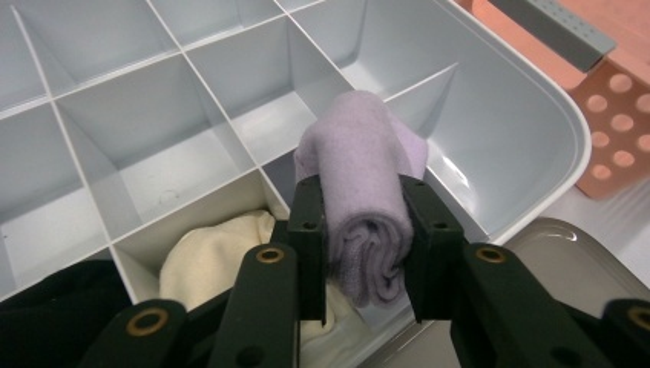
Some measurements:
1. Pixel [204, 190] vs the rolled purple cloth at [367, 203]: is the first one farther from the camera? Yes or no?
Yes
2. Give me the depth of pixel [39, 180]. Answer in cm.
17.2 centimeters
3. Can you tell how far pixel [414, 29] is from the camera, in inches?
7.6 inches
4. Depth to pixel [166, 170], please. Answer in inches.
7.7 inches
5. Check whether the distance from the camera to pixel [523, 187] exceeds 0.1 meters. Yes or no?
Yes
